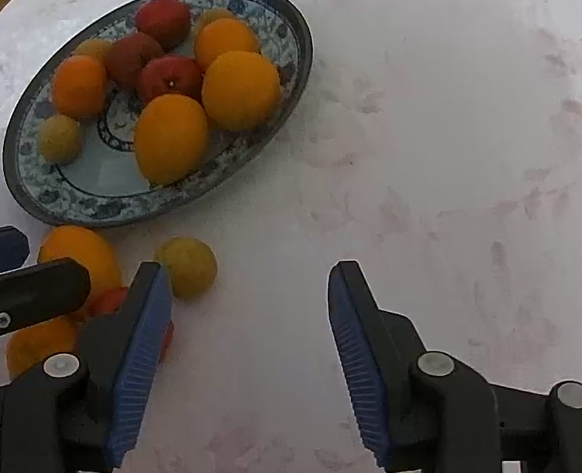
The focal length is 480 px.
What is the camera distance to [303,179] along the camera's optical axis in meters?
0.20

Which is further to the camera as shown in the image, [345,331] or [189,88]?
[189,88]

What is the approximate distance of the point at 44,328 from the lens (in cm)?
15.4

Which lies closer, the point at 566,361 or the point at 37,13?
the point at 566,361

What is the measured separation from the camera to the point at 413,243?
0.569 ft

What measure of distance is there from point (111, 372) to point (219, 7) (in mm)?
215

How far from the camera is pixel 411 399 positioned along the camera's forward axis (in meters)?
0.08

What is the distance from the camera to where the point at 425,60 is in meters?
0.21

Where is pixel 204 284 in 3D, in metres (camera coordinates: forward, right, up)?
(0.171, -0.031, -0.018)

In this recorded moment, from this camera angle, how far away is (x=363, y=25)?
0.781 ft

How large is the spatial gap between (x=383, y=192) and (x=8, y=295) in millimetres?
141

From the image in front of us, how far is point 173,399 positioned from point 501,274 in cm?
12.4

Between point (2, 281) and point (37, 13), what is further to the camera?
point (37, 13)

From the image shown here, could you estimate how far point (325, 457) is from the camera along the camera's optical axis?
0.14m

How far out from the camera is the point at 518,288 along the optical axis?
154 mm

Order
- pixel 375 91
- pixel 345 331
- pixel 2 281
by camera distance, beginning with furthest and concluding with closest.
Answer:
pixel 375 91, pixel 2 281, pixel 345 331

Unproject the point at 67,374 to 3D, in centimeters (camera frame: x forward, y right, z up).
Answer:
(7.5, -3.8, -2.5)

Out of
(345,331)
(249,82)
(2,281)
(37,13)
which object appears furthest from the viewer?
(37,13)

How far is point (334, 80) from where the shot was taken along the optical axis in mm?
223

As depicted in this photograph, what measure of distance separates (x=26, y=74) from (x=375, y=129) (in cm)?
25.7

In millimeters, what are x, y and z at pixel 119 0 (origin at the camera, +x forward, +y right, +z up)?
(318, -132, 179)

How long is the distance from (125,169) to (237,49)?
0.08 meters
